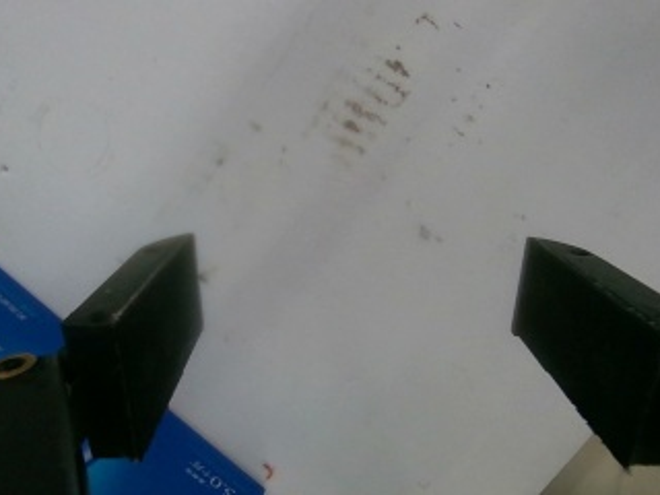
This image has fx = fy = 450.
the surface at (654,374) further from lens than the surface at (331,100)
Reply YES or NO. -> NO.
Find the distance between the surface at (394,320) and the surface at (434,469). -> My estimate is 10.0 centimetres.
Find the distance between the surface at (444,95) and the camera. -> About 27.7 centimetres.
